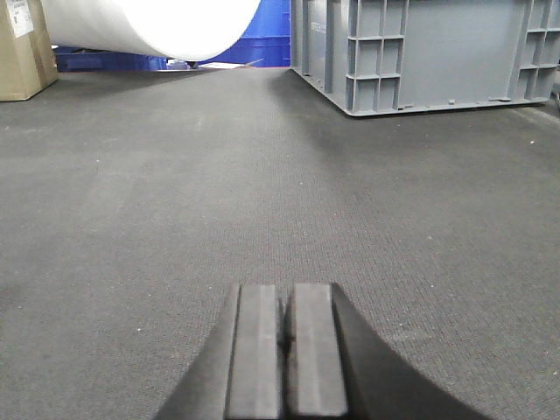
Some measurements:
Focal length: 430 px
pixel (5, 168) vs pixel (129, 91) closest - Pixel (5, 168).
crate (x, y) - (429, 52)
